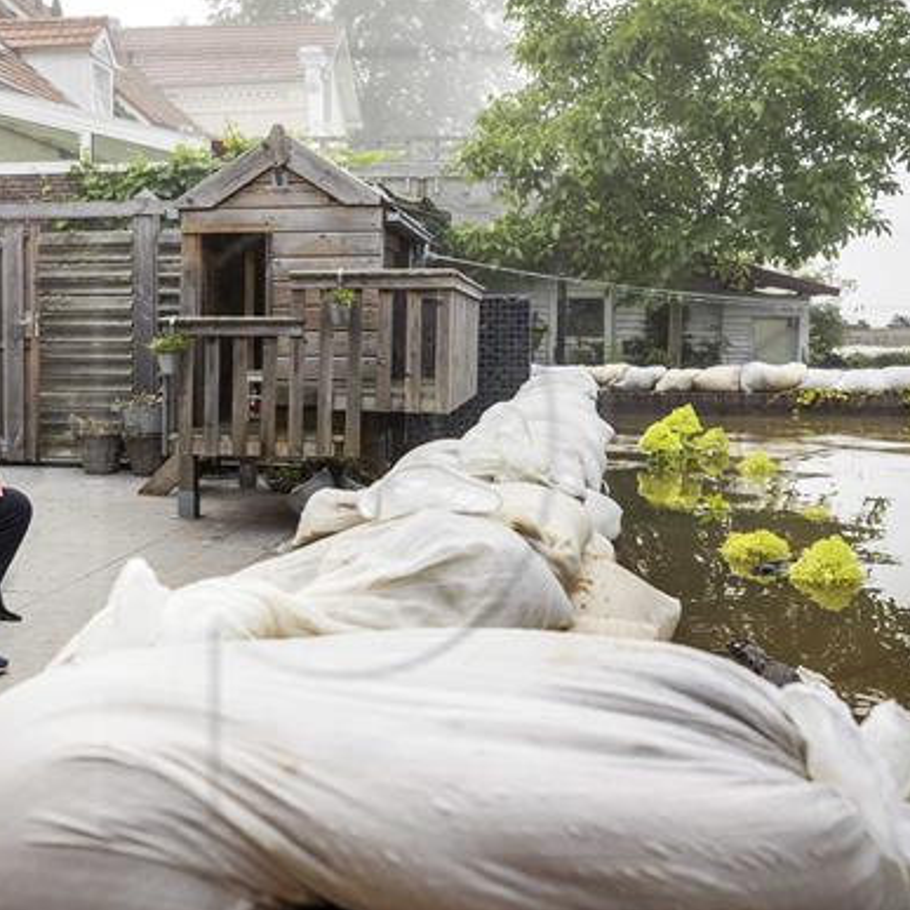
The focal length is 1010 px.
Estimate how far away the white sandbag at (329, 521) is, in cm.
247.9
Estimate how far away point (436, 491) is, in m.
2.137
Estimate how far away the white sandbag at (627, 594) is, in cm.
258.0
